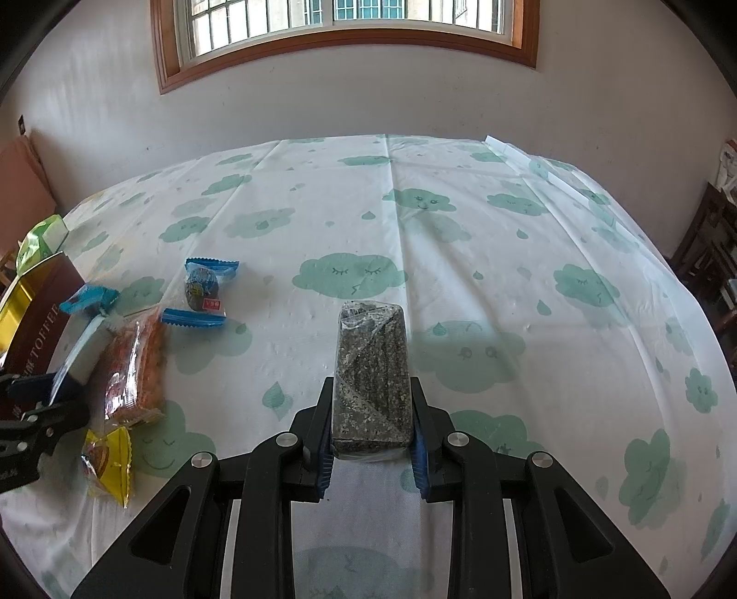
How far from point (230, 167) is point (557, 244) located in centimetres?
42.5

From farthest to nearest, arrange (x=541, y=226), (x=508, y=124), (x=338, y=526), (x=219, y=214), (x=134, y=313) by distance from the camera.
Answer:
(x=508, y=124), (x=219, y=214), (x=541, y=226), (x=134, y=313), (x=338, y=526)

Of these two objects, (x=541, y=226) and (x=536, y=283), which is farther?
(x=541, y=226)

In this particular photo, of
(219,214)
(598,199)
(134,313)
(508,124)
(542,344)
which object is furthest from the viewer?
(508,124)

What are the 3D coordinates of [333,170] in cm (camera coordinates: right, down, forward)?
(-4.2, -16.6, 30.1)

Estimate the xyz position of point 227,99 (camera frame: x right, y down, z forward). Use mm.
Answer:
(-574, -861, 803)

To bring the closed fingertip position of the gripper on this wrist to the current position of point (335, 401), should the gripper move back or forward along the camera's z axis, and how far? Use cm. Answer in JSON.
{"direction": "back", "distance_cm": 3.9}

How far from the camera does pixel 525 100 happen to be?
0.73 metres

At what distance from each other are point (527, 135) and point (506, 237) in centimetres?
103.3

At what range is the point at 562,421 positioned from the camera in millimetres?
113

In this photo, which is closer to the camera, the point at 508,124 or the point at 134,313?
the point at 134,313

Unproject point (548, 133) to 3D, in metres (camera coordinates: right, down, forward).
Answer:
(0.726, -0.721, 0.808)

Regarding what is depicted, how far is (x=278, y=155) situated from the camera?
1.167ft

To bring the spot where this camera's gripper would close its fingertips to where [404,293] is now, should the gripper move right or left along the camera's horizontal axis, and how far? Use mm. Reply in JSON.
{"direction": "right", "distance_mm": 20}

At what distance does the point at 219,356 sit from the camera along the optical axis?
0.14m

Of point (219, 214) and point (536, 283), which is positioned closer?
point (536, 283)

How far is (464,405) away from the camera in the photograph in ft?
0.41

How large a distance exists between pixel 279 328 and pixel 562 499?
15.3 centimetres

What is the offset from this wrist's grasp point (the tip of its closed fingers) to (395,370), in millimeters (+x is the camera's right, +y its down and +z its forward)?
(8, -16, -32)

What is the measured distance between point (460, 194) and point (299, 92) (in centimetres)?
95.8

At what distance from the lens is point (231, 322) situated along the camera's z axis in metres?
0.16

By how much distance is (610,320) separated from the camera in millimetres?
153

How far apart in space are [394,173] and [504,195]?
0.12 meters

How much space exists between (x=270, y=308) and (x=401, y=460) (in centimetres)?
11.4

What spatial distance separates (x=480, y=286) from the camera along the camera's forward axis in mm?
174

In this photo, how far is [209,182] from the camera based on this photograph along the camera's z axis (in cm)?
31.5

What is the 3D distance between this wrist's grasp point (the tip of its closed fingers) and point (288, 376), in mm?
43
